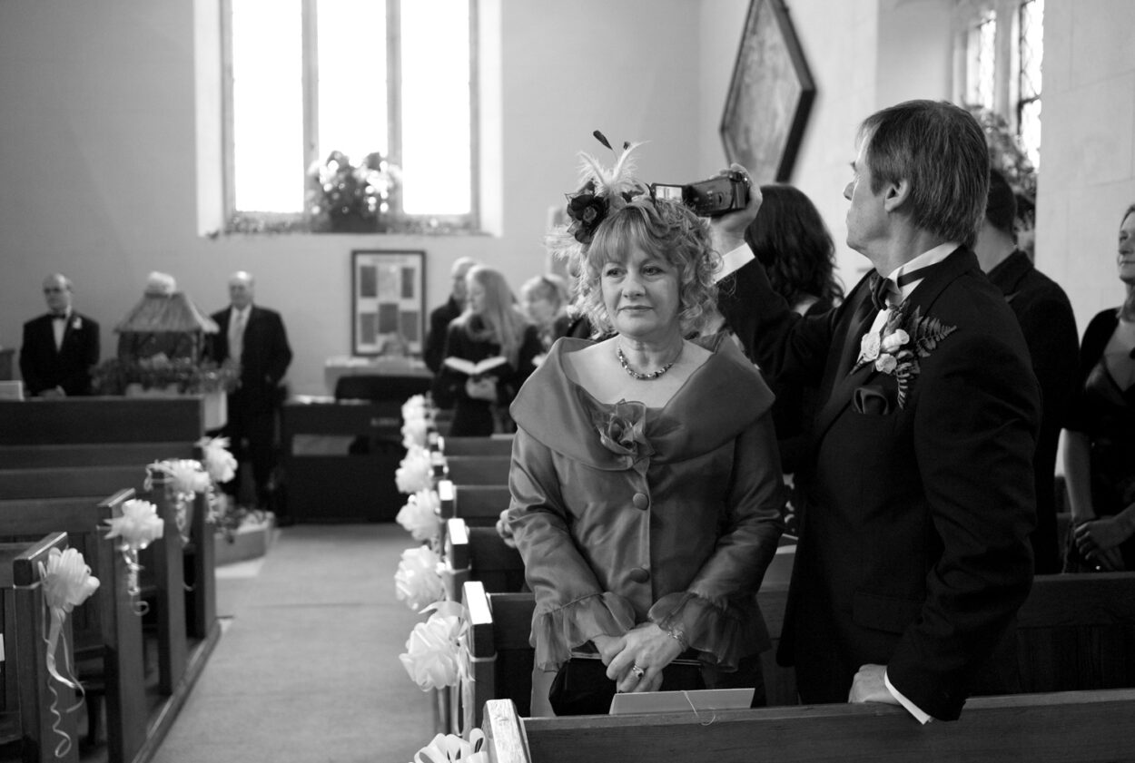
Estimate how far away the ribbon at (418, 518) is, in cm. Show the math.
Endpoints: (423, 489), (423, 542)
True size ~ 18.1 cm
Size in pixels = 542 - 489 = 53 px
Focal length ~ 1200 px
Distance from the camera = focal length * true size / size in pixels = 1200 * 18.1 / 53 = 409.8 cm
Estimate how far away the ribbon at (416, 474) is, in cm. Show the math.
Endpoints: (414, 448), (414, 493)
True size ~ 18.4 cm
Size in pixels = 493 - 448 = 45 px
Distance from the camera = focal length * true size / size in pixels = 1200 * 18.4 / 45 = 490.7 cm
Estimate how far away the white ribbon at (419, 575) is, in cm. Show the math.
Endpoints: (419, 546), (419, 612)
True size ~ 18.9 cm
Size in pixels = 612 - 546 = 66 px
Distance from the camera = focal length * true size / size in pixels = 1200 * 18.9 / 66 = 343.6 cm
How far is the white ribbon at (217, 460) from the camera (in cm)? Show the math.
Endpoints: (207, 436), (227, 483)
True size ~ 22.5 cm
Size in pixels = sqrt((227 - 207)**2 + (483 - 436)**2) = 51 px
Distance from the camera = focal length * true size / size in pixels = 1200 * 22.5 / 51 = 529.4 cm
